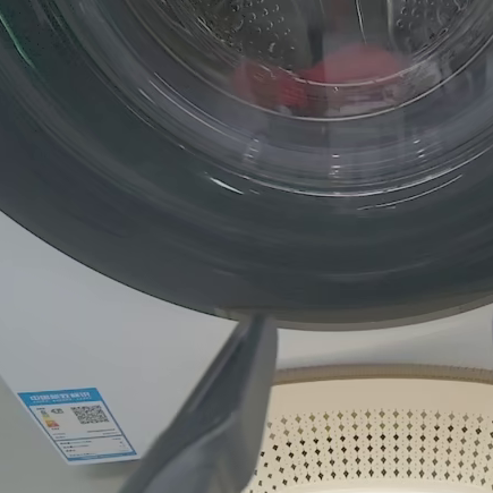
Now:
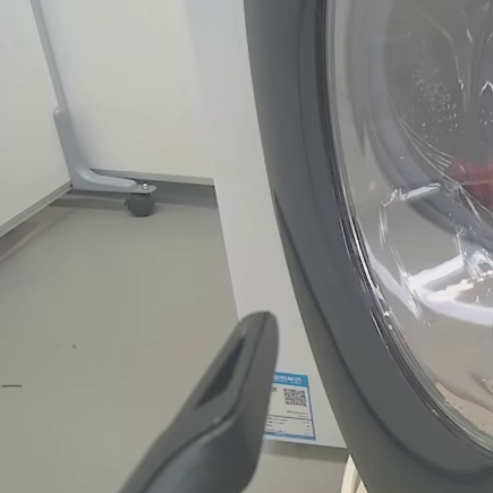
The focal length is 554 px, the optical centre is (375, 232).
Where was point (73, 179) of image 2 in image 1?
out of view
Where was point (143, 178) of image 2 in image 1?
out of view
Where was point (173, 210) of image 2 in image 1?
out of view
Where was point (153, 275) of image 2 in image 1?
out of view
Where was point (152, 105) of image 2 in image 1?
out of view
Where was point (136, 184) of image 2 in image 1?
out of view
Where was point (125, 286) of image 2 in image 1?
out of view
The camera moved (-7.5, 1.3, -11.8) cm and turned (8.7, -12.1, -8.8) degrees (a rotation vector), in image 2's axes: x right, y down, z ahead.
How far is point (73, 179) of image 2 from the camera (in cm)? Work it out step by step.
Same point in image 1: out of view, so can't triangulate
Depth by eye ≈ 112.2 cm
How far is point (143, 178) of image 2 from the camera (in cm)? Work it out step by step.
Same point in image 1: out of view, so can't triangulate
Depth by eye ≈ 112.9 cm
